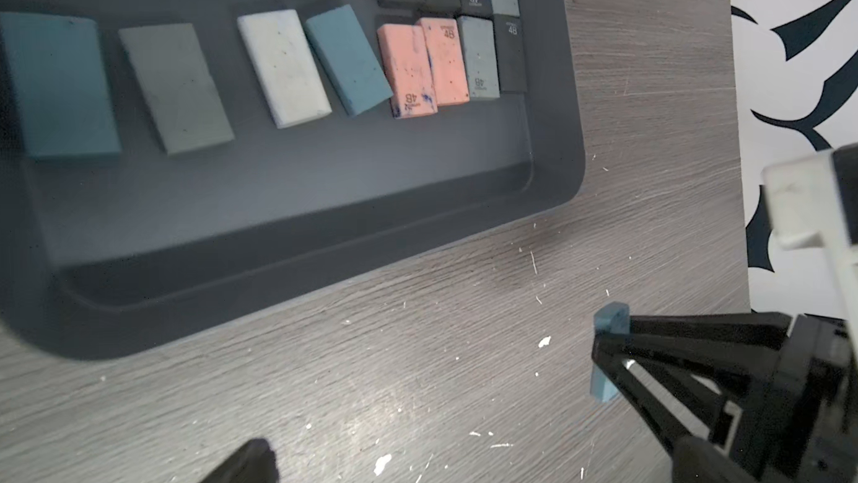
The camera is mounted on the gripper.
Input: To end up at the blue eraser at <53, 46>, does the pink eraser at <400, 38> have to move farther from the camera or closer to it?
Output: closer
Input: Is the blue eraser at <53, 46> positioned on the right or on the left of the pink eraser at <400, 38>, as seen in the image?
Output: left
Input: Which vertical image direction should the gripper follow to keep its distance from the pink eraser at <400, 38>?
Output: down
